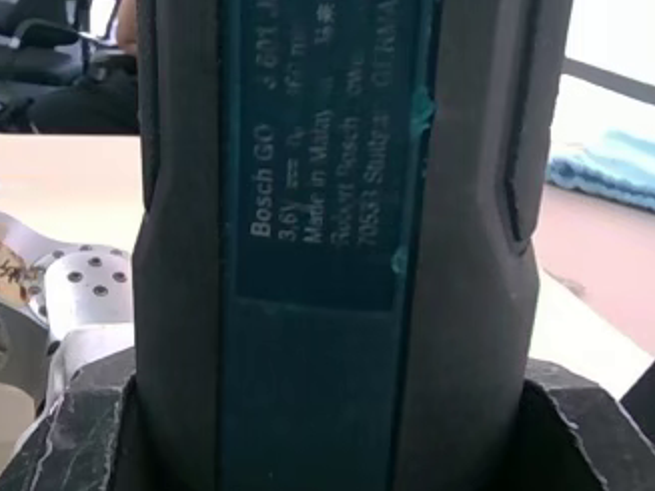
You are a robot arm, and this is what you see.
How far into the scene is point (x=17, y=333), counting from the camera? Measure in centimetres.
27.7
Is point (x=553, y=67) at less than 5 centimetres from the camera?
no
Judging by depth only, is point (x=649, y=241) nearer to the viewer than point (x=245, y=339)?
no
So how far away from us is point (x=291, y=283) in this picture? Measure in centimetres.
6.3
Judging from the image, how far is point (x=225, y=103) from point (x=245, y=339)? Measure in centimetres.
1.9
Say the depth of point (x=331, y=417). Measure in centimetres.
6.6
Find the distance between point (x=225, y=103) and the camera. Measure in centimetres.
6.1
